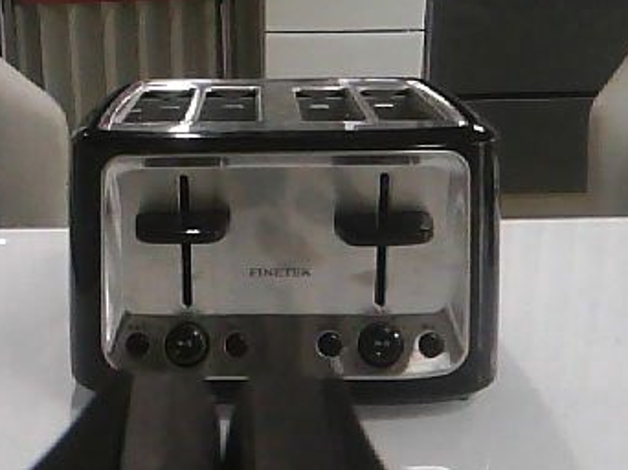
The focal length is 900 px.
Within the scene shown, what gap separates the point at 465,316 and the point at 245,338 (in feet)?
0.427

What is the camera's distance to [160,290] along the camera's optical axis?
1.744 ft

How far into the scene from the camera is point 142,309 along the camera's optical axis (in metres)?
0.535

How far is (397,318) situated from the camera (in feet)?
1.776

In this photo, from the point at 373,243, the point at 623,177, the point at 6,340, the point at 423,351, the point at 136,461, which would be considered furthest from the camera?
the point at 623,177

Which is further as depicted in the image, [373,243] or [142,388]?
[373,243]

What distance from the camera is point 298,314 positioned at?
1.769 ft

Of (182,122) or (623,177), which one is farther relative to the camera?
(623,177)

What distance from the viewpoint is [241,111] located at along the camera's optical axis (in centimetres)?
58.1

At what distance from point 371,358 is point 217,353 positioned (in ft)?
0.299

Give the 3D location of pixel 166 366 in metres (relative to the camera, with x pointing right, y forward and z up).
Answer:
(-0.088, 0.531, -0.078)

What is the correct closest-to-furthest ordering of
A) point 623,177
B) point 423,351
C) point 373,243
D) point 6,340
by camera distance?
point 373,243 → point 423,351 → point 6,340 → point 623,177

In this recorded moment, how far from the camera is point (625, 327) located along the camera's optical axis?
2.297 ft

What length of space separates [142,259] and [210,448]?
43.4 cm

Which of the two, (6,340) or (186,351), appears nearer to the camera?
(186,351)

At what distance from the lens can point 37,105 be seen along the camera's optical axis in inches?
62.58

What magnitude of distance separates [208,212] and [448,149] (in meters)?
0.141

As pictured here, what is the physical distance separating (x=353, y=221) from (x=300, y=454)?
42.5 cm

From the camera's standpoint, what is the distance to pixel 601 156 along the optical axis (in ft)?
5.578

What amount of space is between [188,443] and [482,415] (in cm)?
48.6

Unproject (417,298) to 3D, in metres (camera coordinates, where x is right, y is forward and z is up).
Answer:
(0.061, 0.540, -0.037)

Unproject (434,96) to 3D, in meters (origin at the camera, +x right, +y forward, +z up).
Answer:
(0.082, 0.634, 0.096)

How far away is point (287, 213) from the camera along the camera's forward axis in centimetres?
52.1
